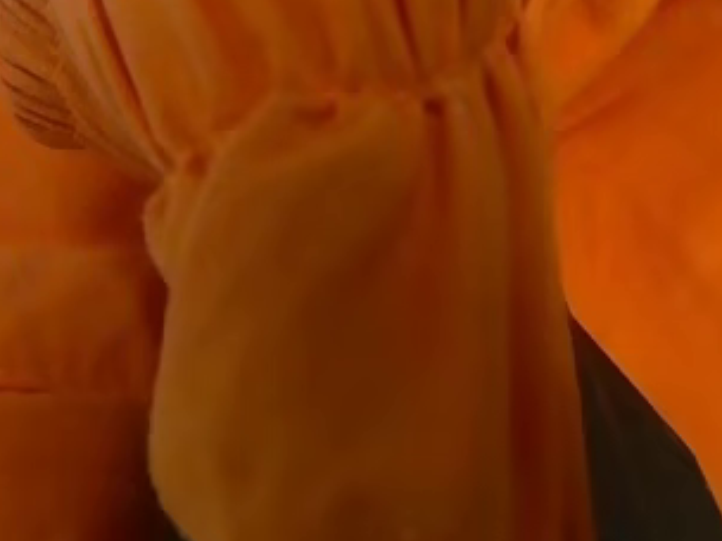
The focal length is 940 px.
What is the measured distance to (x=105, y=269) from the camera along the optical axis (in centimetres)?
8.1

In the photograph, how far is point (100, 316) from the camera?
3.13 inches

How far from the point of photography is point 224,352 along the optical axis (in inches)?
2.73

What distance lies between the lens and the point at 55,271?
0.081 m

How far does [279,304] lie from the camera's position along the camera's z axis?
6.9cm

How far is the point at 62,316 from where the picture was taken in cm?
7.9

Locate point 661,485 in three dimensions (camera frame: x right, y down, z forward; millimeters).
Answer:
(21, 15, 70)

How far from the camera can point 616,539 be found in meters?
0.067

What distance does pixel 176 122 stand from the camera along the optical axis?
0.064 m

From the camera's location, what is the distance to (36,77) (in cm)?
7.6
